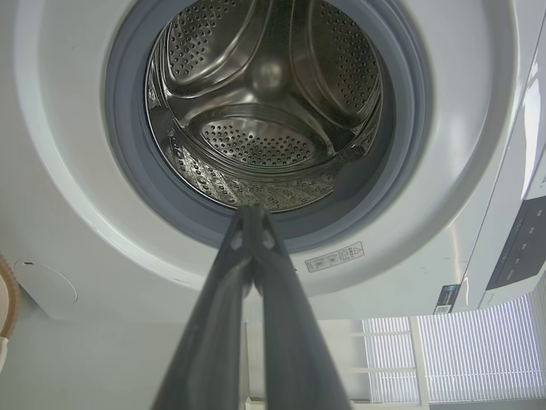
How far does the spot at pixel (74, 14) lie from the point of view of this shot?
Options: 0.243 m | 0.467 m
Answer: 0.243 m
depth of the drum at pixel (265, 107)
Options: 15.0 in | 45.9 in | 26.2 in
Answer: 26.2 in
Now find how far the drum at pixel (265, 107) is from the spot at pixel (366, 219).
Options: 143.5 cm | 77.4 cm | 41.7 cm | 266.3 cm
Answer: 41.7 cm
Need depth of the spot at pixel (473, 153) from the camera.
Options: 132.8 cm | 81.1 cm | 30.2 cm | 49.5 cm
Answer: 30.2 cm
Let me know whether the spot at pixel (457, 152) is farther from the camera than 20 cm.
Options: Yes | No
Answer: Yes
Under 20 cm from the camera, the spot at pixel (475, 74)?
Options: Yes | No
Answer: No
